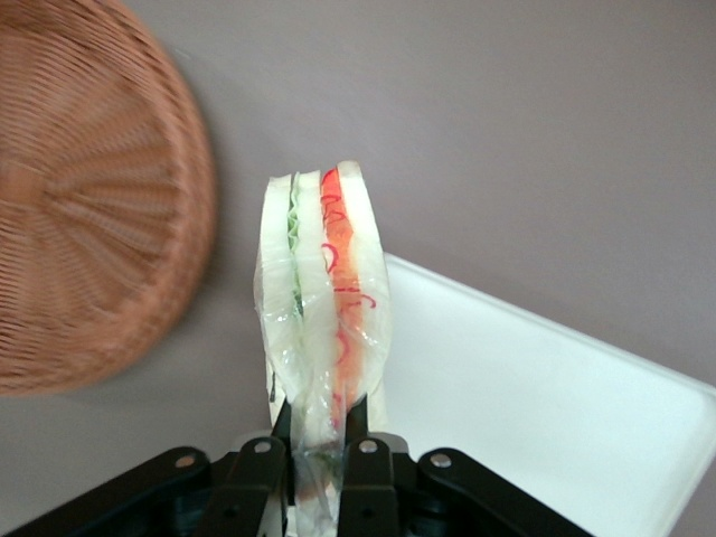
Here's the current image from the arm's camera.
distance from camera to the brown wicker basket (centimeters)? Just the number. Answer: 32.7
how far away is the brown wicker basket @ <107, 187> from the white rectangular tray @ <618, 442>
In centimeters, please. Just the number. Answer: 49.0
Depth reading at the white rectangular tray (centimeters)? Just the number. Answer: 40.0
